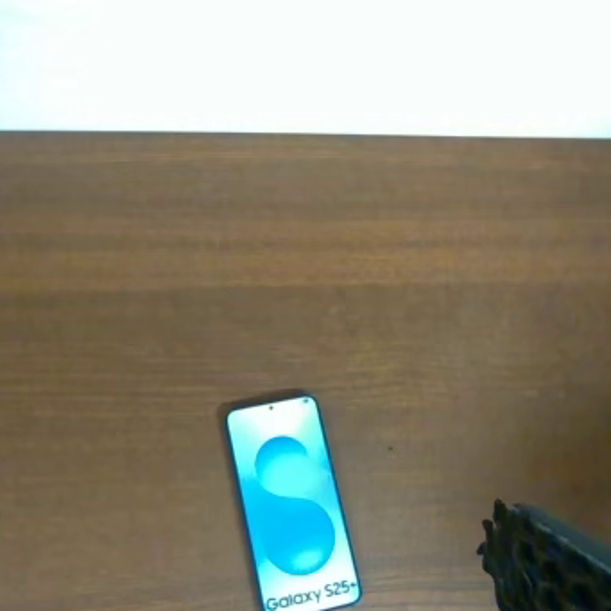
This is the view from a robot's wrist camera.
is the phone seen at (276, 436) on the gripper's right side Yes.
How far does the hand have to reach forward to get level with the phone in cm? Number only. 30.1
